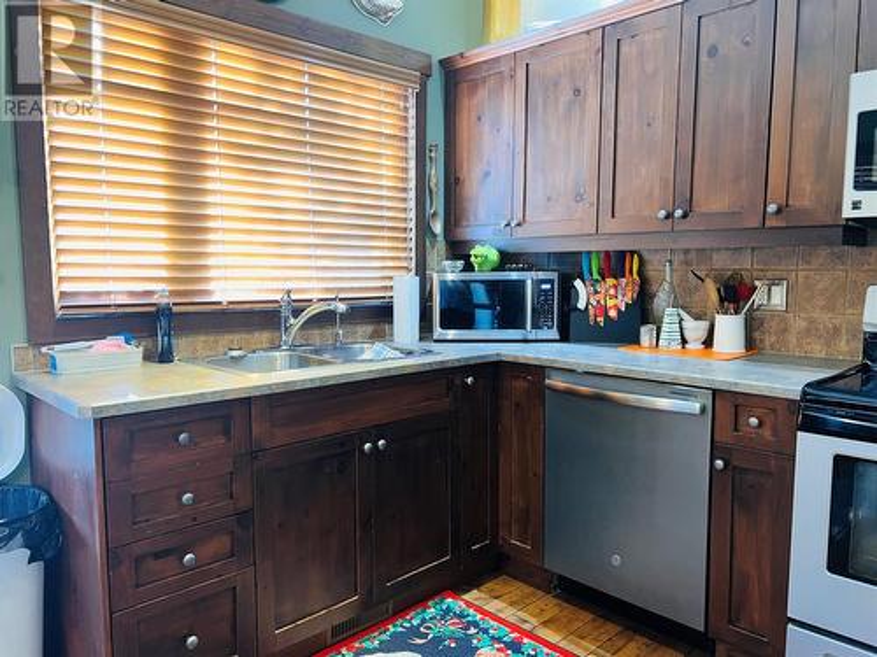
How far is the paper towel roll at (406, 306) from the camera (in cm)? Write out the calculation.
Edges: (406, 275), (406, 347)
Physical span ≈ 31.6 cm
Span in the image = 347 - 275 = 72 px
Focal length ≈ 630 px
Distance = focal length * physical span / span in the image = 630 * 31.6 / 72 = 276.5 cm
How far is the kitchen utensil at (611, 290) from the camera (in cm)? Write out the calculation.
Edges: (609, 251), (613, 320)
Physical span ≈ 29.0 cm
Span in the image = sqrt((613 - 609)^2 + (320 - 251)^2) = 69 px
Distance = focal length * physical span / span in the image = 630 * 29.0 / 69 = 264.8 cm
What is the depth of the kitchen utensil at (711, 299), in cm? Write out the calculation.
Edges: (708, 276), (714, 316)
Physical span ≈ 15.8 cm
Span in the image = sqrt((714 - 708)^2 + (316 - 276)^2) = 40 px
Distance = focal length * physical span / span in the image = 630 * 15.8 / 40 = 248.8 cm
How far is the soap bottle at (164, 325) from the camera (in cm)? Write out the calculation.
Edges: (164, 287), (165, 363)
Physical span ≈ 25.4 cm
Span in the image = sqrt((165 - 164)^2 + (363 - 287)^2) = 76 px
Distance = focal length * physical span / span in the image = 630 * 25.4 / 76 = 210.6 cm
